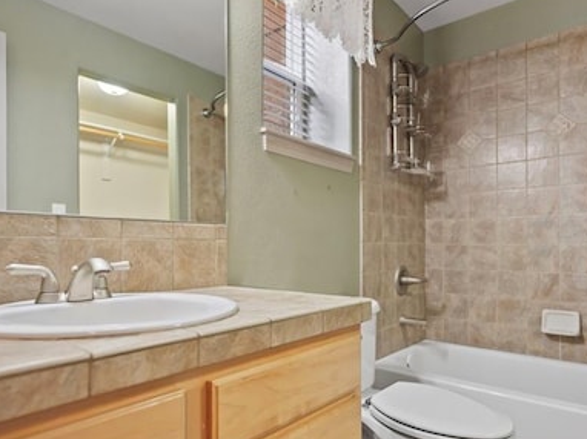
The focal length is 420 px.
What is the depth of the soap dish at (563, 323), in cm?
222.7
